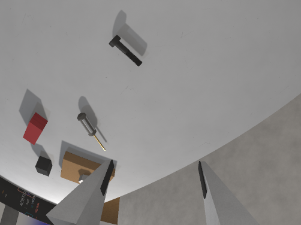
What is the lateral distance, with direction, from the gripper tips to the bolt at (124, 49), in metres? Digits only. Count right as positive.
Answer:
-0.042
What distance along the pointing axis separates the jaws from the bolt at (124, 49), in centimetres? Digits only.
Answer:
10.1
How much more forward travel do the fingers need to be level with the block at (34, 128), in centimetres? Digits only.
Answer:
11.2
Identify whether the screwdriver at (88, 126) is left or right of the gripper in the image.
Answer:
left
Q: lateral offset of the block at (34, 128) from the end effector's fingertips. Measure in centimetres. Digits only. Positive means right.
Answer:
-23.9
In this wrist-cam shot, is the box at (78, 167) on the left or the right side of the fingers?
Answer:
left
